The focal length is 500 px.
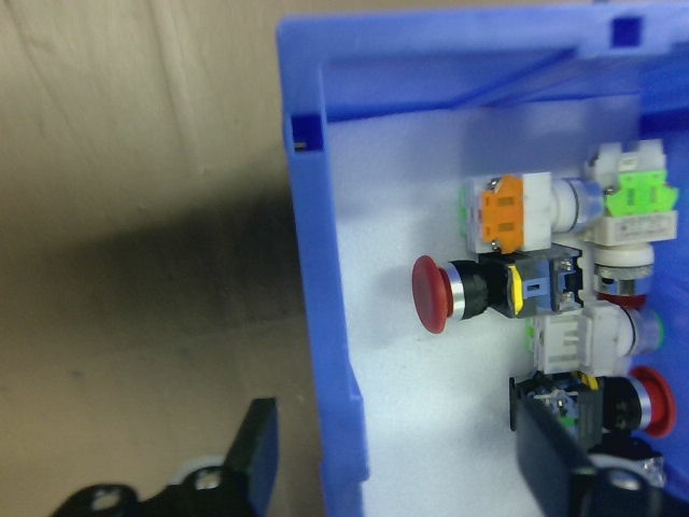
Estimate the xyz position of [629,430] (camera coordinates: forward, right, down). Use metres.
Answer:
(0.276, 0.156, 0.095)

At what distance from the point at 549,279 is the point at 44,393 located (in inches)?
10.91

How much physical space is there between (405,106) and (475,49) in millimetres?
106

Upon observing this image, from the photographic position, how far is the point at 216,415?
28.8 cm

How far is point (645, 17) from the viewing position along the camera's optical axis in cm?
15.4

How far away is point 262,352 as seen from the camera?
0.940 ft

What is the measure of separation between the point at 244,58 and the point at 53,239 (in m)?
0.139

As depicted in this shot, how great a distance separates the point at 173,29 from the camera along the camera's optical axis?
0.834 ft

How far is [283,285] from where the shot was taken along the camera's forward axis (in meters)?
0.282

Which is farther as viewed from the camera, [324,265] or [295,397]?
[295,397]

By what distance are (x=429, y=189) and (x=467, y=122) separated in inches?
1.68

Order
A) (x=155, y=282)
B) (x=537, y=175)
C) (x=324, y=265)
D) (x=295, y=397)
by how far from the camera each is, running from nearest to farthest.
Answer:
(x=324, y=265) → (x=537, y=175) → (x=155, y=282) → (x=295, y=397)

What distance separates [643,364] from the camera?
29.8 centimetres

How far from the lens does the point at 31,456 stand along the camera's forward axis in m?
0.277

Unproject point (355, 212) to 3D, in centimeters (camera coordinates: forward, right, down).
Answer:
(27.8, 0.4, -2.6)

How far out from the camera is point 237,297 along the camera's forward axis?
280mm

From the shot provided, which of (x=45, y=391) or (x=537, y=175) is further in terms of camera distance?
(x=45, y=391)
